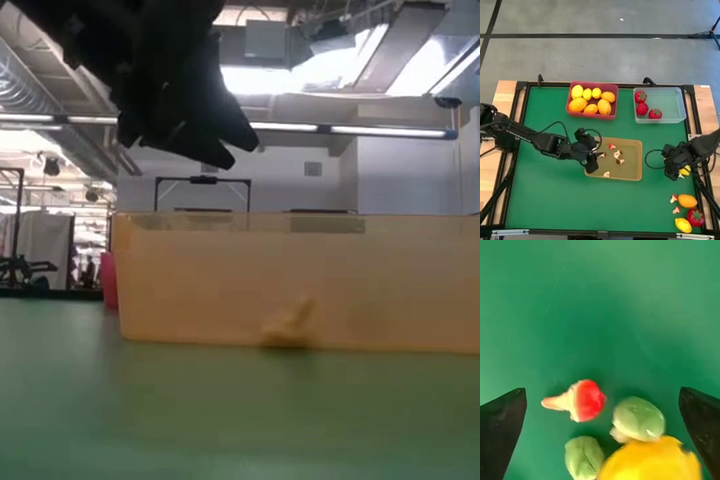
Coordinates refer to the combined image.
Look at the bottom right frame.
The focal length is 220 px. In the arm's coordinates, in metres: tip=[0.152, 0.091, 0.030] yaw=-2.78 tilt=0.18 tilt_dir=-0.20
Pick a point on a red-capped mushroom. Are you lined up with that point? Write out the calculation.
Red-capped mushroom: at (576, 400)
Where the gripper would land: (609, 376)
Offset right in the image ≈ -0.018 m
Offset up in the image ≈ -0.009 m
Image right, in the arm's axes = (cos(yaw), sin(yaw)) = (cos(-2.78), sin(-2.78)) = (-0.935, -0.354)
Image up, in the arm's axes = (-sin(yaw), cos(yaw)) = (0.354, -0.935)
Move = offset right × image right + offset up × image up = -0.018 × (-0.935, -0.354) + (-0.009) × (0.354, -0.935) = (0.014, 0.015) m
New position = tip + move = (0.152, 0.091) + (0.014, 0.015) = (0.166, 0.106) m
Length of the move = √(0.014² + 0.015²) = 0.021 m
Lined up (within 0.02 m)? 0.021 ≥ 0.02, so no
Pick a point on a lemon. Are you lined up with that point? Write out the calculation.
Lemon: at (652, 460)
Where the gripper would land: (609, 376)
Offset right in the image ≈ 0.023 m
Offset up in the image ≈ -0.029 m
Image right, in the arm's axes = (cos(yaw), sin(yaw)) = (cos(-2.78), sin(-2.78)) = (-0.935, -0.354)
Image up, in the arm's axes = (-sin(yaw), cos(yaw)) = (0.354, -0.935)
Move = offset right × image right + offset up × image up = 0.023 × (-0.935, -0.354) + (-0.029) × (0.354, -0.935) = (-0.032, 0.019) m
New position = tip + move = (0.152, 0.091) + (-0.032, 0.019) = (0.120, 0.110) m
Length of the move = √((-0.032)² + 0.019²) = 0.037 m
Lined up (within 0.02 m)? 0.037 ≥ 0.02, so no
